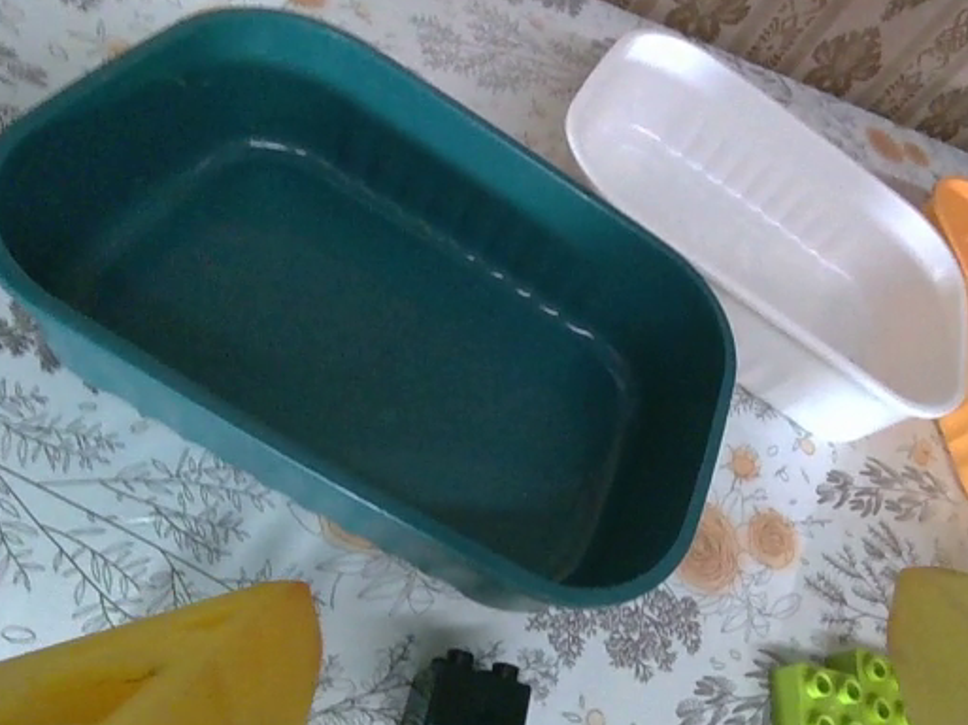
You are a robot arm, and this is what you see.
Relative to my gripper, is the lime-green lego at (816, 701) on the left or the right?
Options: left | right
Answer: right
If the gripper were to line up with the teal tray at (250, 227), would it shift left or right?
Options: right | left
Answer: left
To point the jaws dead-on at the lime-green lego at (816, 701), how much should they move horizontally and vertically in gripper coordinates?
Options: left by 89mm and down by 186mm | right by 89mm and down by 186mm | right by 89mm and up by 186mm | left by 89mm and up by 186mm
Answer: right by 89mm and down by 186mm
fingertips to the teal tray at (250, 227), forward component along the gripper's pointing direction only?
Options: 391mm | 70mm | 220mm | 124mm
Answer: 220mm
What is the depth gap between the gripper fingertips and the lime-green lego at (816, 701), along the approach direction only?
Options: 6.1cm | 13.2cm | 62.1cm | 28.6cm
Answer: 13.2cm
